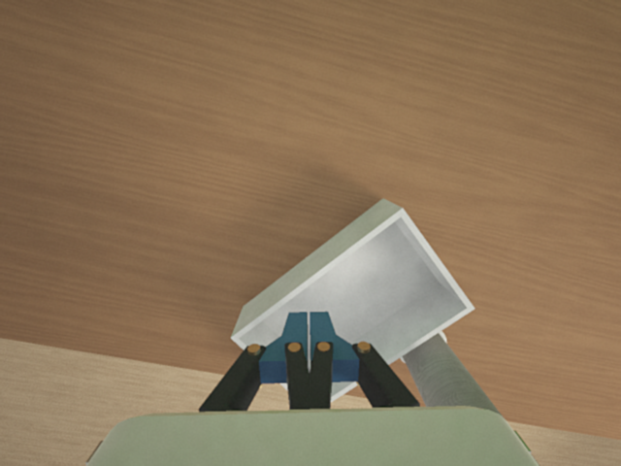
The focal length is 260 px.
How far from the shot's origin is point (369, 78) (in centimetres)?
36.9

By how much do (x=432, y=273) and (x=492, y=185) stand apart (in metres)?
0.168

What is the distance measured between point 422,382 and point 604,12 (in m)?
0.568

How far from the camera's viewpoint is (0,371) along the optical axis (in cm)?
128.2

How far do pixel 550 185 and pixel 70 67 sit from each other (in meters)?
0.725

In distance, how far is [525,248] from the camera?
1.468 feet

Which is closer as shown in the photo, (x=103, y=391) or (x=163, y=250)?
(x=163, y=250)

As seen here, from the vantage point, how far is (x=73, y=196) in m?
0.402

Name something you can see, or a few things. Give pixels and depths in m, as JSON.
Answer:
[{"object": "bin", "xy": [363, 289], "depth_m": 0.457}]

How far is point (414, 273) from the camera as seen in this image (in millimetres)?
451

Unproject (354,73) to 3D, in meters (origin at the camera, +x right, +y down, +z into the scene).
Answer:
(0.062, -0.222, 0.367)

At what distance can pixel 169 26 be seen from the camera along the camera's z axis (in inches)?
13.60

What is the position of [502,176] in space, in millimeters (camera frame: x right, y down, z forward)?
(300, -89, 412)

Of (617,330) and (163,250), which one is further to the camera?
(617,330)

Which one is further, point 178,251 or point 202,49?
point 178,251

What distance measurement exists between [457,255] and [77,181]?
61.5 centimetres

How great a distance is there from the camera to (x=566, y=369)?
522mm

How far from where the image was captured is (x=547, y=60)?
369mm
